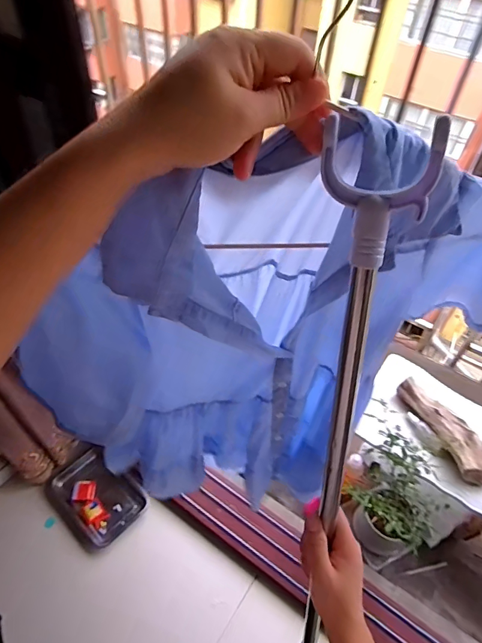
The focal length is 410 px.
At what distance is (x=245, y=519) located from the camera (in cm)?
128.4

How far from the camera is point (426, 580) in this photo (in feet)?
4.265

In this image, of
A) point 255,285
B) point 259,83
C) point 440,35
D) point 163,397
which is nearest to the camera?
point 259,83

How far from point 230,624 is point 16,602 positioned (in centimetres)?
61.4

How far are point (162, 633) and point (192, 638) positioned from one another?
9.0 centimetres

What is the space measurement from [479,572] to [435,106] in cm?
141.8

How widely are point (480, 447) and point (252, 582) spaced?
77.7cm

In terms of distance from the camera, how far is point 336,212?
32.9 centimetres

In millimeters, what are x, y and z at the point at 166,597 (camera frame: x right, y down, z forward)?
(-218, 805, 1213)

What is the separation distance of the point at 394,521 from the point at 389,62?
1231 mm

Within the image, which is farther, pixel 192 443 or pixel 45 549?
pixel 45 549

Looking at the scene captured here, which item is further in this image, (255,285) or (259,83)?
(255,285)

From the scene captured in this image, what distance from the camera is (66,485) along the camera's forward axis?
4.456 ft

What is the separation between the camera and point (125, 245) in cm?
29.9

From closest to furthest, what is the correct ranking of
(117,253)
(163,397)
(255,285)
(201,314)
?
(117,253) → (201,314) → (255,285) → (163,397)

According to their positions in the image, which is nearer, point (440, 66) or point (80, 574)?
point (440, 66)

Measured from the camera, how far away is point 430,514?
1142 millimetres

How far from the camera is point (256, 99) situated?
22.2 centimetres

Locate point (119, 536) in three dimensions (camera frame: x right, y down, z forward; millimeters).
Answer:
(-378, 666, 1286)

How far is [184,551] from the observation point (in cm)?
127.0

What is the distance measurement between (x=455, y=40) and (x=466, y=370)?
1.135 meters

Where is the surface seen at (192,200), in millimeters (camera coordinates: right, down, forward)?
(-33, -82, 280)

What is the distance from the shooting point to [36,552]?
1246mm
